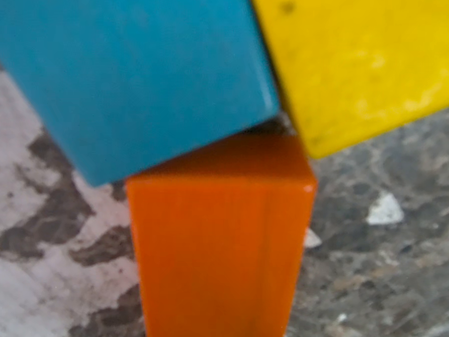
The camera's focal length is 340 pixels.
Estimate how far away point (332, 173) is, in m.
0.068
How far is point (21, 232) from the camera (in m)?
0.072
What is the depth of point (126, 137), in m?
0.044
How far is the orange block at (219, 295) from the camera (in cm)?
6.4
